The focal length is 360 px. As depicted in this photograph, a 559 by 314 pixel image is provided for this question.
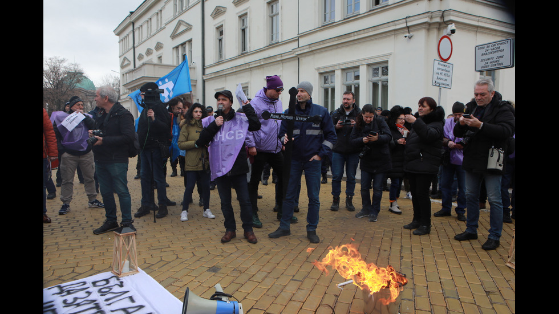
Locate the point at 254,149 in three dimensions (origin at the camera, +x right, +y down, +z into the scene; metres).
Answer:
(-0.35, -0.11, 4.92)

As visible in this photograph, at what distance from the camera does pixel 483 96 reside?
4316 mm

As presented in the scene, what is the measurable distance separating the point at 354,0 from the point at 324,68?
282 centimetres

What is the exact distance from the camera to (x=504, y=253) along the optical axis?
4172 millimetres

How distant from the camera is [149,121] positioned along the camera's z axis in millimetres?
5824

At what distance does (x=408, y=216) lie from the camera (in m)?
6.02

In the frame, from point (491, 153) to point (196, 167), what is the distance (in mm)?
4239

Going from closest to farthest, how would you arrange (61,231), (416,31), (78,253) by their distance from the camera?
(78,253), (61,231), (416,31)

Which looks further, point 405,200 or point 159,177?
point 405,200

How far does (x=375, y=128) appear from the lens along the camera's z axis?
19.4 feet

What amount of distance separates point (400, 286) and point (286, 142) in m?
2.44

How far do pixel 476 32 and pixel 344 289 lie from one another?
465 inches

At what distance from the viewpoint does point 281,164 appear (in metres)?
5.54

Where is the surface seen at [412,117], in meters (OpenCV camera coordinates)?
(1.78, -0.54, 4.79)

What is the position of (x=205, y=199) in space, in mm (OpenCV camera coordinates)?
(-1276, 724, 6102)

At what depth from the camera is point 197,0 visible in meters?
24.8

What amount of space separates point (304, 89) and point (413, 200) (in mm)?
2292

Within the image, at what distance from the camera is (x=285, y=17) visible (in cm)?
1697

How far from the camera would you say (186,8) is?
26.6 meters

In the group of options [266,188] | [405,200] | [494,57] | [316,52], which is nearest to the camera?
[494,57]

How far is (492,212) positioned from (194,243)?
3.73m

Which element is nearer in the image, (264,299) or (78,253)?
(264,299)

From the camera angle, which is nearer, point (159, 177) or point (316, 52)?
point (159, 177)
